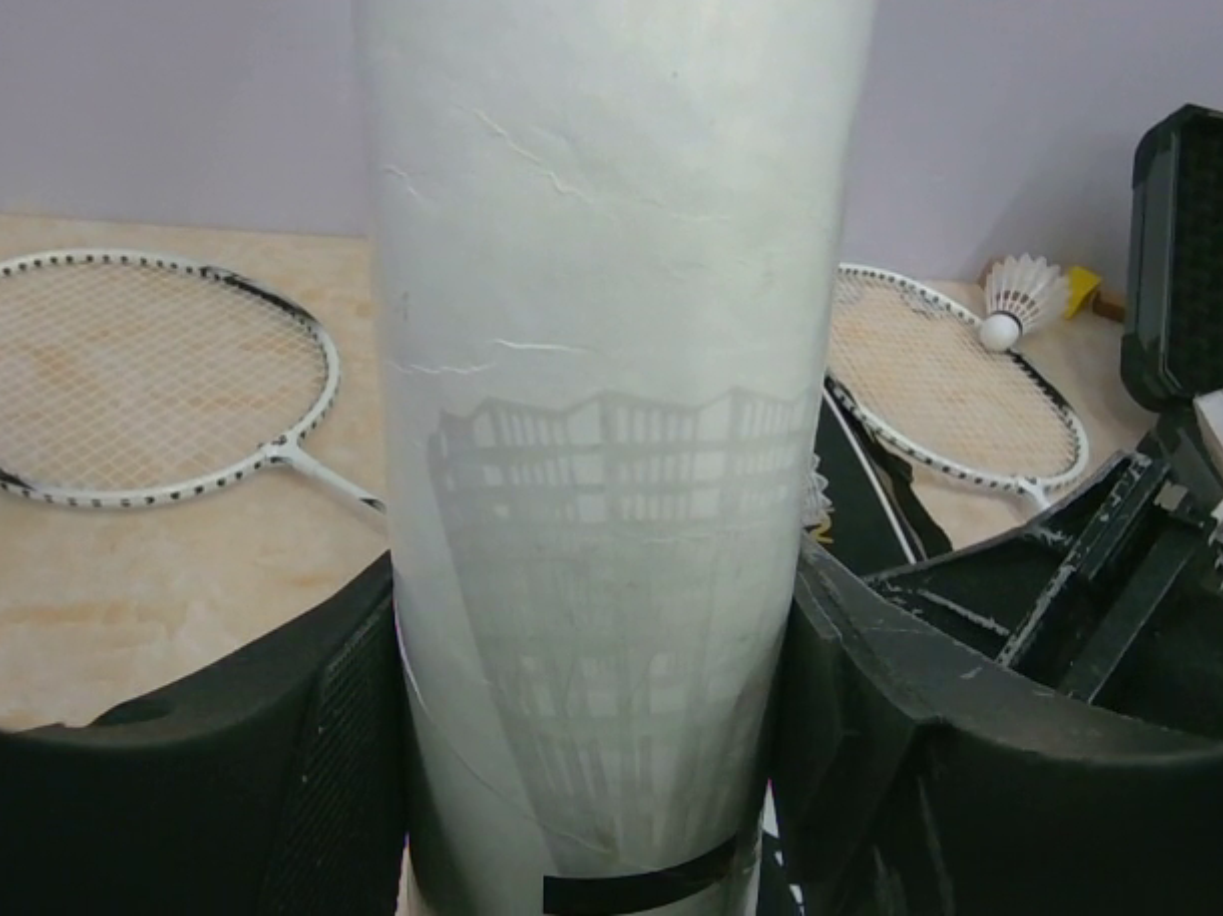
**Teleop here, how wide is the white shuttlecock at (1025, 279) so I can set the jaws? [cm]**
5.7 centimetres.

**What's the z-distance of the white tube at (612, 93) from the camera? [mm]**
75 millimetres.

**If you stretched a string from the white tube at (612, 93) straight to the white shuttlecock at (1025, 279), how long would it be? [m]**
0.661 metres.

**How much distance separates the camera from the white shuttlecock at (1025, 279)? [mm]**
649 millimetres.

